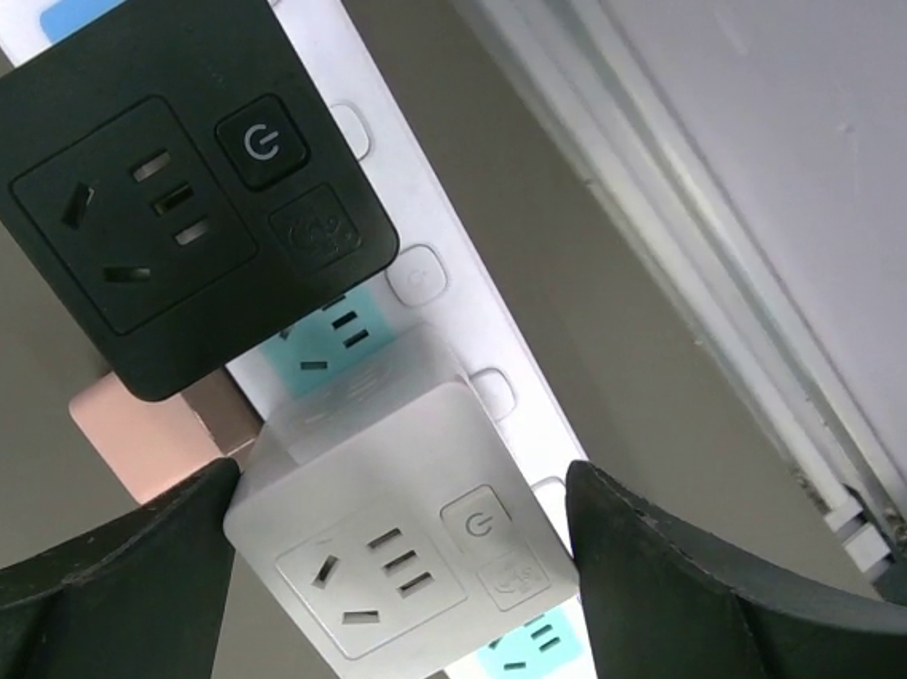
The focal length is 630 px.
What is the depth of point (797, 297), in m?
0.26
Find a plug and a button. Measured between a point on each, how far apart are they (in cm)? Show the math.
Plug: pixel (384, 514), depth ≈ 12.3 cm
Button: pixel (260, 139), depth ≈ 11.2 cm
Difference across the image ≈ 7.3 cm
Depth difference = 12.3 − 11.2 = 1.1 cm
Total distance = √(difference across the image² + depth difference²) = √(7.3² + 1.1²) = 7.4 cm
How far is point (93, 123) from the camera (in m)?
0.11
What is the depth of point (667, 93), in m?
0.22
